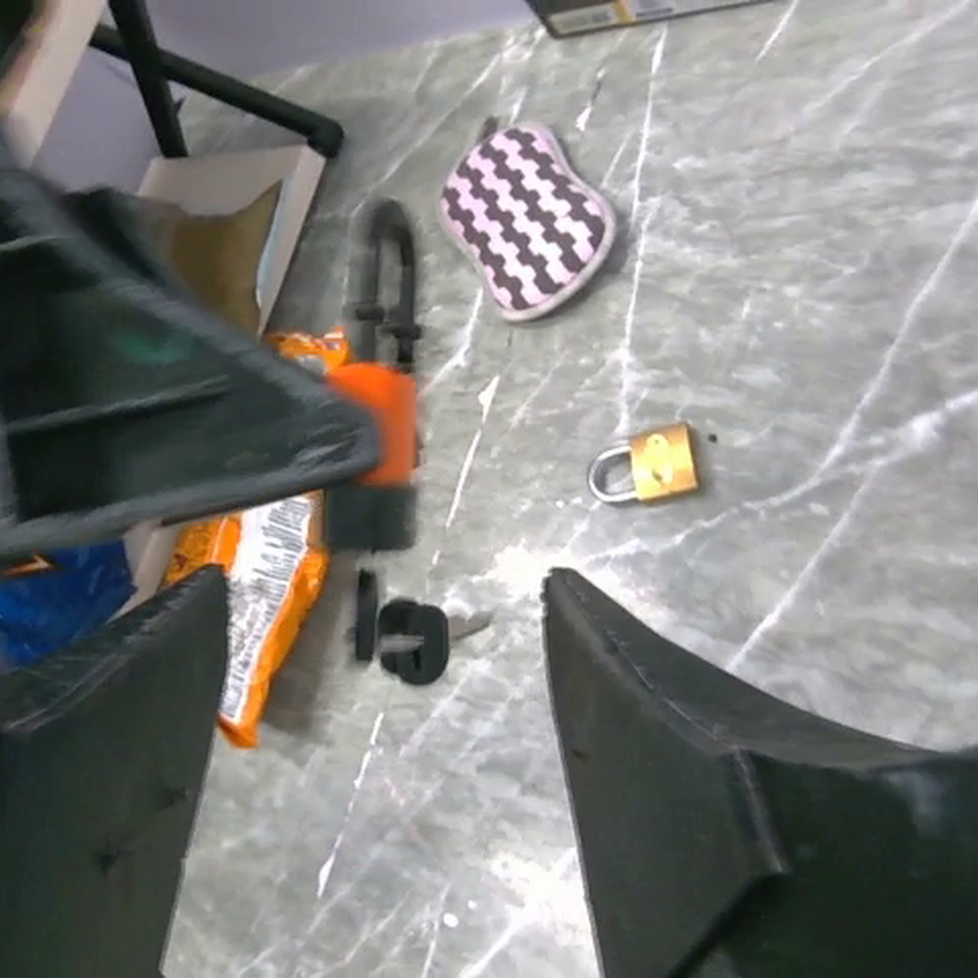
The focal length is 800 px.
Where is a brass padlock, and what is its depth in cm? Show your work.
Pixel: (659, 453)
Edges: (634, 436), (649, 500)
Apparent size = √((649 − 634)² + (500 − 436)²) = 66 px
Actual size ≈ 3.5 cm
Depth = focal length × actual size ÷ apparent size = 800 × 3.5 ÷ 66 = 42.4 cm
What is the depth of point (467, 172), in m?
0.541
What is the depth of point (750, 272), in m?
0.425
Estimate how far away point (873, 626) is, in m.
0.345
